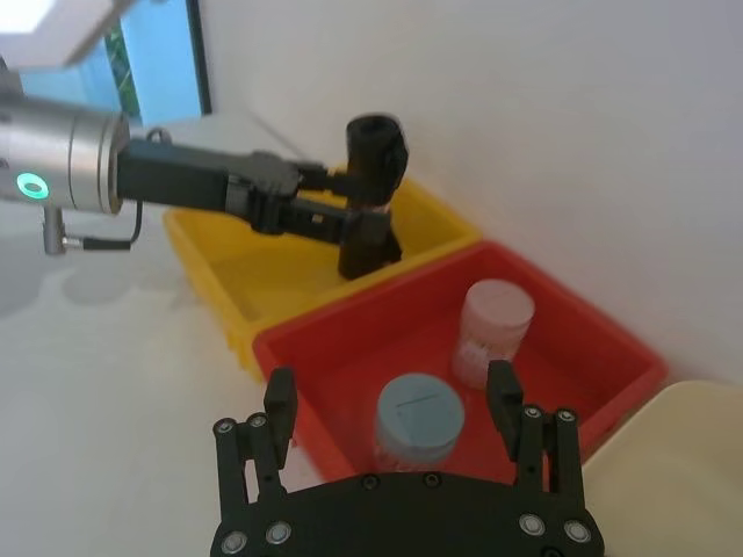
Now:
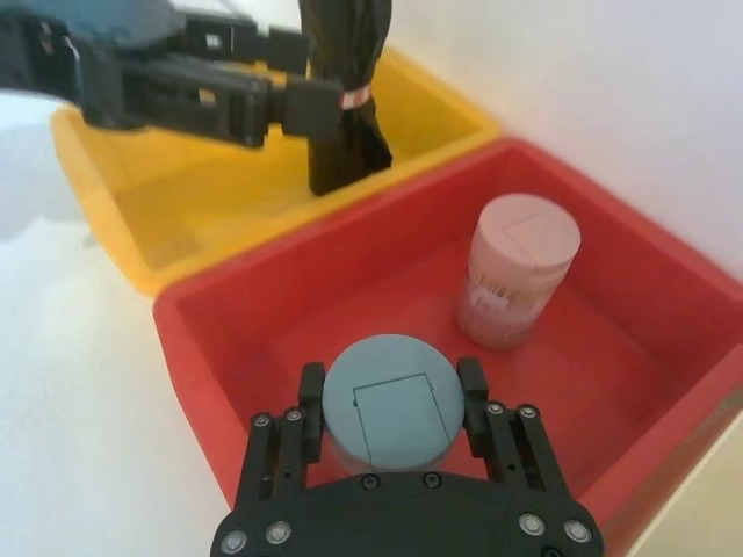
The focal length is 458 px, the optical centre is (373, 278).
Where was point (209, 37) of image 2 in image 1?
[303, 179]
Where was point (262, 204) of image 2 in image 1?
[304, 283]
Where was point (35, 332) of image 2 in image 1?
[138, 370]
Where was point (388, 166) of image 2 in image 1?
[399, 259]
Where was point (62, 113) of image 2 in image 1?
[170, 213]
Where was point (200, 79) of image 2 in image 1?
[316, 210]
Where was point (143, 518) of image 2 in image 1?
hidden
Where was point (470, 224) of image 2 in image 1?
[460, 300]
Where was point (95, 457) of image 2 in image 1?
[190, 459]
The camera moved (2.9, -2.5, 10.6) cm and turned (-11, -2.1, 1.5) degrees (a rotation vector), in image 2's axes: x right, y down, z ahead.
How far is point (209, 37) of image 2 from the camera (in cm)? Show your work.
Match in image 1: (303, 179)
Lens distortion: small
Corrected for the turn = (303, 179) rotated by (11, 2.1, -1.5) degrees = (312, 84)
Shift in x = 312 - 209 = 103 px
Pixels from centre = 312 - 373 = -61 px
Depth = (focal length * move right - pixels from centre * move ahead) / shift = (458 * 2.9 - (-61) * 10.6) / 103 = (1328.2 - (-646.6)) / 103 = 1974.8 / 103 = 19.2 cm
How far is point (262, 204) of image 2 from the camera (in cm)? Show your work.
Match in image 1: (304, 283)
Lens distortion: small
Corrected for the turn = (304, 283) rotated by (11, 2.1, -1.5) degrees = (319, 196)
Shift in x = 319 - 262 = 57 px
Pixels from centre = 319 - 373 = -54 px
Depth = (focal length * move right - pixels from centre * move ahead) / shift = (458 * 2.9 - (-54) * 10.6) / 57 = (1328.2 - (-572.4)) / 57 = 1900.6 / 57 = 33.3 cm
